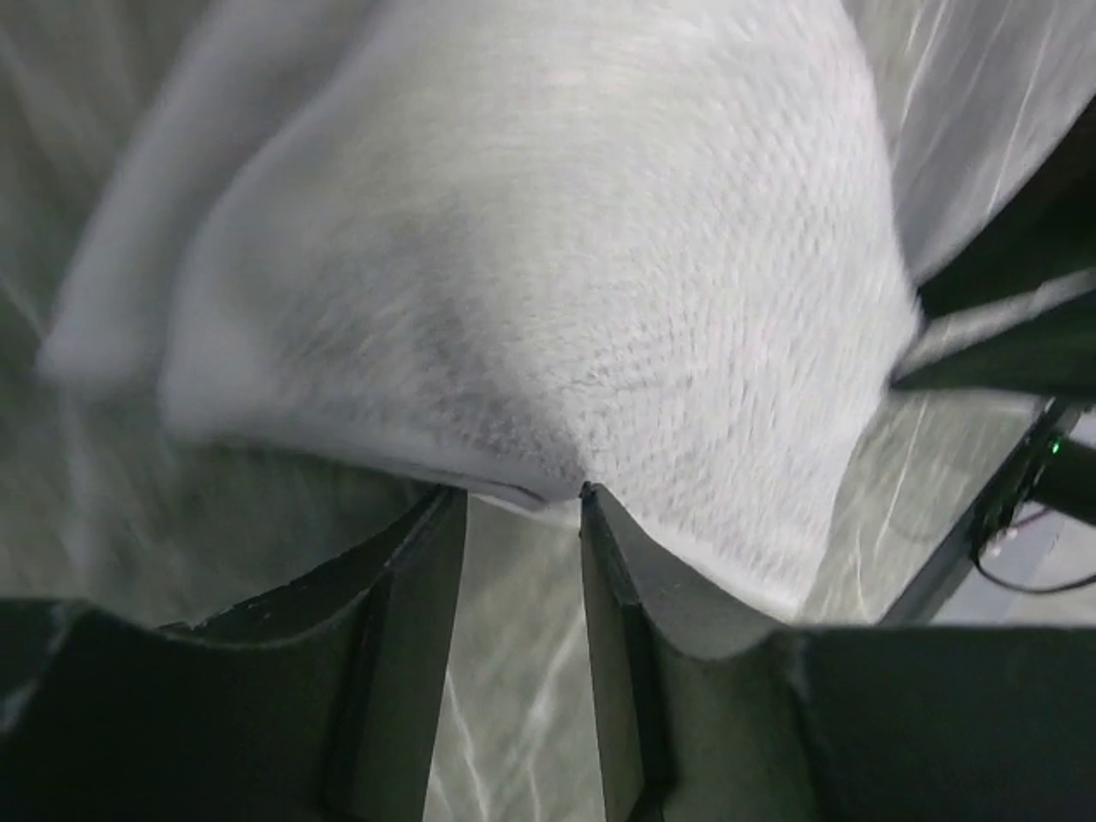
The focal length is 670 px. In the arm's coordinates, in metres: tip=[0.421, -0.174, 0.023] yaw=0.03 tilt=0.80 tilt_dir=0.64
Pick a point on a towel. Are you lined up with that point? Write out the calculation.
Towel: at (538, 249)
Spot straight below the gripper: (499, 481)
Gap right in the picture ≈ 0.012 m
Gap up in the picture ≈ 0.052 m
Picture right, in the arm's axes = (cos(yaw), sin(yaw)) = (cos(0.03), sin(0.03)) = (1.000, 0.030)
Picture up, in the arm's axes = (-sin(yaw), cos(yaw)) = (-0.030, 1.000)
Move = gap right × picture right + gap up × picture up = 0.012 × (1.000, 0.030) + 0.052 × (-0.030, 1.000) = (0.010, 0.052) m
Target = tip + move = (0.421, -0.174) + (0.010, 0.052) = (0.431, -0.122) m
Distance to move = √(0.010² + 0.052²) = 0.053 m
Lined up (within 0.02 m)? 0.053 ≥ 0.02, so no
